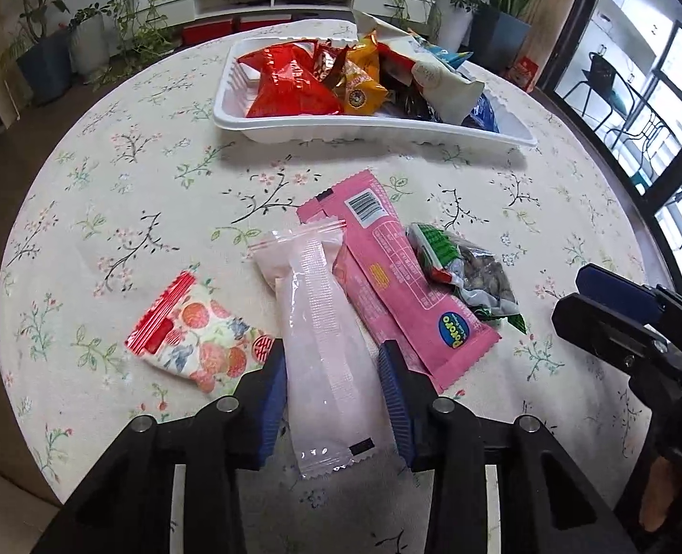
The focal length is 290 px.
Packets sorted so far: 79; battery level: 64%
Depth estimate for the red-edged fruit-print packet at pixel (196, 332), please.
13 cm.
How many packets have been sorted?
79 packets have been sorted so far.
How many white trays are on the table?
There is one white tray on the table.
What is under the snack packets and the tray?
A round table with a floral cloth is under them.
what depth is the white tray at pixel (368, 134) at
21 cm.
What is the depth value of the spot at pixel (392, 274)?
14 cm.
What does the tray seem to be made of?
White plastic
